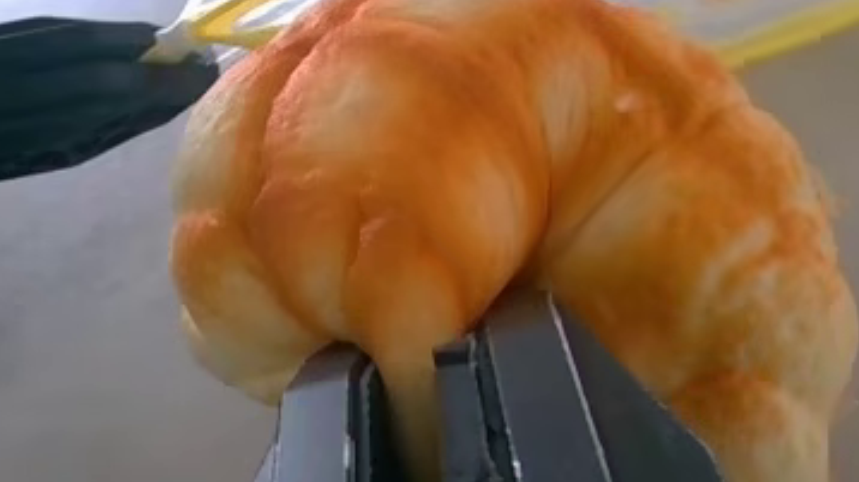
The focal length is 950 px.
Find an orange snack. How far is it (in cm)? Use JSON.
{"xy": [517, 207], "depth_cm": 9.0}
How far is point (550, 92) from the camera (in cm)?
9.4
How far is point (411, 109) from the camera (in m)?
0.09
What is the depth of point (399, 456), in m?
0.08
